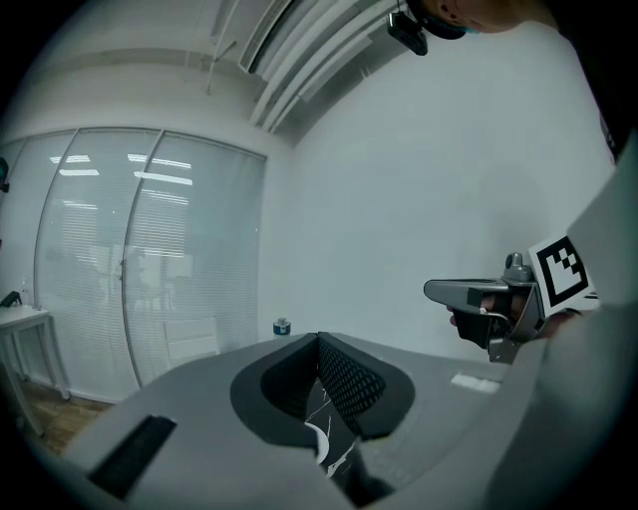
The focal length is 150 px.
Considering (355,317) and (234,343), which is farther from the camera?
(234,343)

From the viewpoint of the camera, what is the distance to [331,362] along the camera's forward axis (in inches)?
3.25

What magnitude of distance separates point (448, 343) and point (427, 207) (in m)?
0.533

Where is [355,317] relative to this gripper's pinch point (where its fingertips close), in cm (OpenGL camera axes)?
(18.1, -27.3, -63.7)

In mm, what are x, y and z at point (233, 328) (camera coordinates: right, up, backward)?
(-707, -603, -1076)

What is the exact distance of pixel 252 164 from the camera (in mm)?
1313

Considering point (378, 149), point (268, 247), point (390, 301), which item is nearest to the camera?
point (390, 301)

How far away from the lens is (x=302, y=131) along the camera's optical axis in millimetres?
1486

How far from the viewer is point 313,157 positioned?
1.212 m

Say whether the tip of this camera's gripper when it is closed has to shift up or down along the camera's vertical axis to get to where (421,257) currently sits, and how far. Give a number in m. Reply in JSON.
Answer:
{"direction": "up", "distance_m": 0.045}

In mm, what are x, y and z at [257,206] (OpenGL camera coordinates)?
(-580, 461, -1323)

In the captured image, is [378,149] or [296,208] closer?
[378,149]

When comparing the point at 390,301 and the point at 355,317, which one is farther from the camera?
the point at 355,317

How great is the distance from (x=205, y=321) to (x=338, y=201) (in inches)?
45.96

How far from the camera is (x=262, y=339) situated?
1.168m

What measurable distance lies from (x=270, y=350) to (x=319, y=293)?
0.924 m

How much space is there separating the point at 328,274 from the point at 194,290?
1.013 meters

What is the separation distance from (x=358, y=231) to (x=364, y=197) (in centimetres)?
19.1

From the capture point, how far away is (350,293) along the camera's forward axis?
0.791 m

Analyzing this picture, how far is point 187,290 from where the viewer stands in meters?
0.904

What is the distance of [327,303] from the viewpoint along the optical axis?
2.988ft

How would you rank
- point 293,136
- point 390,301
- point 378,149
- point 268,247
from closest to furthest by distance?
point 390,301
point 378,149
point 268,247
point 293,136

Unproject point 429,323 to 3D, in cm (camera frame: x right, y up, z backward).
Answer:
(42.4, -26.3, -47.7)

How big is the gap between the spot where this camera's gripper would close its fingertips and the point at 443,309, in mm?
577

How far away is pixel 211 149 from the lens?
1056mm

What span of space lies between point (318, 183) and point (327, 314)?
3.130 feet

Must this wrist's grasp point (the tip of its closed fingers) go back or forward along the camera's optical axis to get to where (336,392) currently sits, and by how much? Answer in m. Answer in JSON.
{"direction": "back", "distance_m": 0.035}
